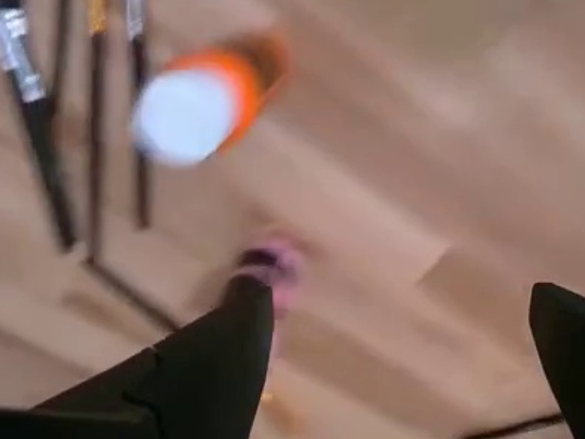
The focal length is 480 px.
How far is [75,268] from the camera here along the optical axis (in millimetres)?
307

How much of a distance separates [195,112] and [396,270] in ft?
0.538

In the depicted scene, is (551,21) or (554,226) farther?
(554,226)

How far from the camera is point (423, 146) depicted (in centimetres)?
23.8

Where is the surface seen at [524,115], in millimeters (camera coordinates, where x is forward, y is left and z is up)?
(222, -114, 51)

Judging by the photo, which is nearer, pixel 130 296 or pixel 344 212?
pixel 344 212

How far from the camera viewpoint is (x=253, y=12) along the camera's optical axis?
22.4cm

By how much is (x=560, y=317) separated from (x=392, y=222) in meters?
0.174

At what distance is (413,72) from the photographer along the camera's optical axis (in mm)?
223

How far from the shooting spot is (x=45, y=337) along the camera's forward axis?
33.7 cm

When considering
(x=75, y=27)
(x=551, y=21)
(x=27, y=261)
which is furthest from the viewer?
(x=27, y=261)

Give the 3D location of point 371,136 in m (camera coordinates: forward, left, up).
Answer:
(0.240, -0.040, 0.042)

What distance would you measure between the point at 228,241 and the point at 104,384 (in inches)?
8.47

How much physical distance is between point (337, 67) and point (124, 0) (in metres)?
0.101

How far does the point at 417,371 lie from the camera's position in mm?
302

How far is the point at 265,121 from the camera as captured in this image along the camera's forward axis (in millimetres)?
246

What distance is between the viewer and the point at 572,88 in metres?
0.212

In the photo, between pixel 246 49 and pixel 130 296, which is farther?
pixel 130 296

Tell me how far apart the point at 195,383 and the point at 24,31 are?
0.774 ft

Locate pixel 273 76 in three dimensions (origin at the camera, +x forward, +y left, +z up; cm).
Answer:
(21.3, 0.8, 6.2)

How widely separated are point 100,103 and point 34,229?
3.63 inches

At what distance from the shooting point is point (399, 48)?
0.219 metres

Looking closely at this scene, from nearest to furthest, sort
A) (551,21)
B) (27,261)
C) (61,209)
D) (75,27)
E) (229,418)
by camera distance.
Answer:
(229,418) < (551,21) < (75,27) < (61,209) < (27,261)
